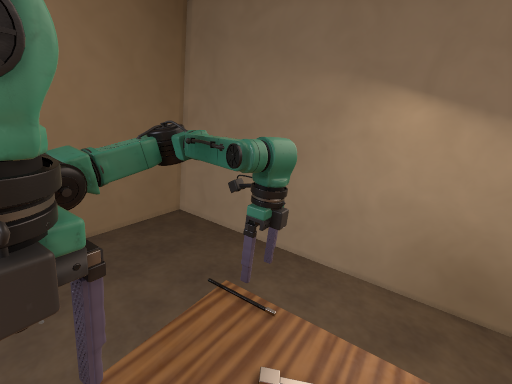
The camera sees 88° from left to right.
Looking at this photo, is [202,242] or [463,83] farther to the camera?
[202,242]

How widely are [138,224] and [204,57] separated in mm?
1846

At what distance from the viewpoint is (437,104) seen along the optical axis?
1759 millimetres

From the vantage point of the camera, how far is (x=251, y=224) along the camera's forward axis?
0.47 meters

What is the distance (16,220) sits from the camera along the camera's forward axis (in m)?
0.12

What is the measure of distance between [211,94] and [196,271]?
1750 mm

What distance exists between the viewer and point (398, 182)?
6.445 feet

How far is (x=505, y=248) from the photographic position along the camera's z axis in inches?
67.39

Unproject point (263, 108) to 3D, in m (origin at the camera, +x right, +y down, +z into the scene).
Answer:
(0.069, -0.771, 2.432)

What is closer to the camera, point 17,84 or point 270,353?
point 17,84

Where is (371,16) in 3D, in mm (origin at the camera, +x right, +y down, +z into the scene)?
(817, -1241, 1862)

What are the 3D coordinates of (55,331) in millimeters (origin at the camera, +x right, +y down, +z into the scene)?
(-1079, 751, 1416)

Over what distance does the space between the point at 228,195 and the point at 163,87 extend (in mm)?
1281

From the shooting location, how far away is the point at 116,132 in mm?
2367

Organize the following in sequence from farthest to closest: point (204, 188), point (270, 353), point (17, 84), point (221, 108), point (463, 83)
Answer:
point (204, 188), point (221, 108), point (463, 83), point (270, 353), point (17, 84)

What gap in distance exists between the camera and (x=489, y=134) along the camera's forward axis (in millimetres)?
1651

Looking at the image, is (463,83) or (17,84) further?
(463,83)

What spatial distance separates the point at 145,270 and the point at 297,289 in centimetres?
117.3

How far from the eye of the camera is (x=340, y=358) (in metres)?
0.61

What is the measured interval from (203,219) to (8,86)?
9.931 feet

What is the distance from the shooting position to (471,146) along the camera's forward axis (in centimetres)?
170.7

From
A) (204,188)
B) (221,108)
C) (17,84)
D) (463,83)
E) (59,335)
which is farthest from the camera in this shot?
(204,188)

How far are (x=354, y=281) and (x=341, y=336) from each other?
67.5cm
